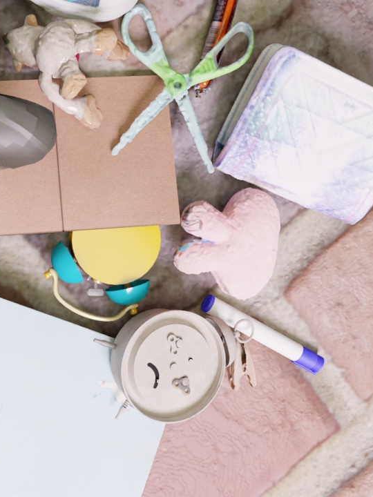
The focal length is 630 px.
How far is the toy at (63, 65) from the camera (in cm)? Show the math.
Edges: (4, 40), (96, 104)
Physical size ≈ 9.8 cm
Apparent size = √((96 − 4)² + (104 − 40)²) = 112 px
Depth = focal length × physical size ÷ apparent size = 630 × 9.8 ÷ 112 = 55.1 cm
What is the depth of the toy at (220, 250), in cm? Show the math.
Edges: (245, 188), (245, 300)
Physical size ≈ 10.7 cm
Apparent size = 300 − 188 = 112 px
Depth = focal length × physical size ÷ apparent size = 630 × 10.7 ÷ 112 = 60.2 cm
